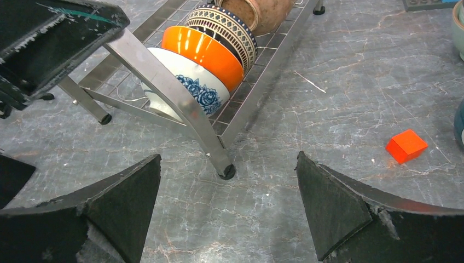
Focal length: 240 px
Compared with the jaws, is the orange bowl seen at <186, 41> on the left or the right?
left
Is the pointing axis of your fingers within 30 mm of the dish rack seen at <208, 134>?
no
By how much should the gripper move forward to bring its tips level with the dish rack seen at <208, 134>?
6.7 cm
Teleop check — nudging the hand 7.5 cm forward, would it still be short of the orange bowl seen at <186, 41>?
yes
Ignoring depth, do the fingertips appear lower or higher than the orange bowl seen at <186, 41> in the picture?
lower
